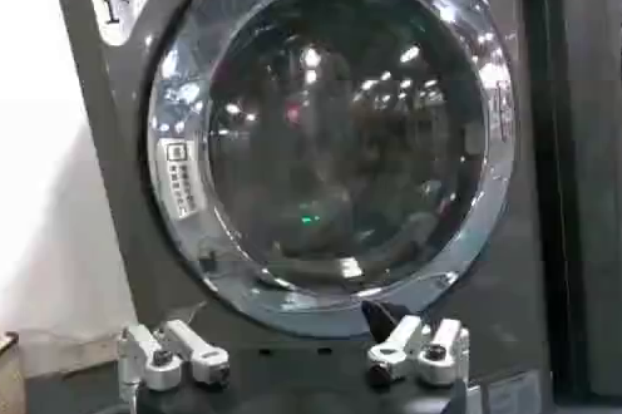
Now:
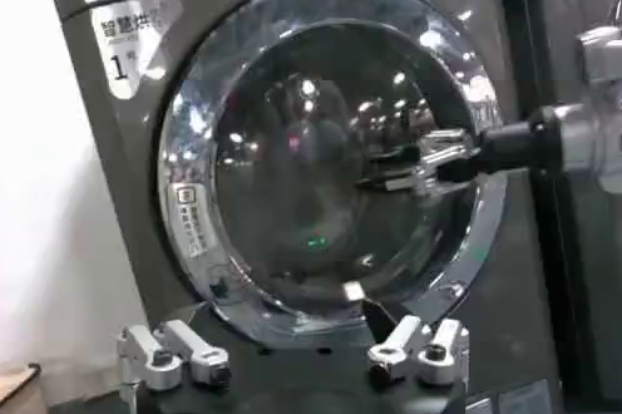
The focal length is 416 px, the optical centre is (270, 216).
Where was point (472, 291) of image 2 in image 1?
[465, 280]
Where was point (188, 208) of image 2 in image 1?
[178, 166]
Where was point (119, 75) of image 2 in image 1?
[111, 19]
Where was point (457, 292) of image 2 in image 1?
[450, 280]
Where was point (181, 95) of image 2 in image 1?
[175, 47]
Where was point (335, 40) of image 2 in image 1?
out of view
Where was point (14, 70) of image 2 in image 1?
[3, 26]
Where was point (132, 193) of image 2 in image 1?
[119, 149]
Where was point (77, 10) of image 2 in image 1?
out of view
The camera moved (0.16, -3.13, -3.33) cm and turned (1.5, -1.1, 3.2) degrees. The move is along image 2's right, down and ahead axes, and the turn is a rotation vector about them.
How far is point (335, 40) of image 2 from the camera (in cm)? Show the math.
Same point in image 1: out of view, so can't triangulate
Estimated depth ≈ 60.0 cm
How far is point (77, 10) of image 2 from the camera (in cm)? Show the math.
Same point in image 1: out of view, so can't triangulate
Estimated depth ≈ 54.7 cm
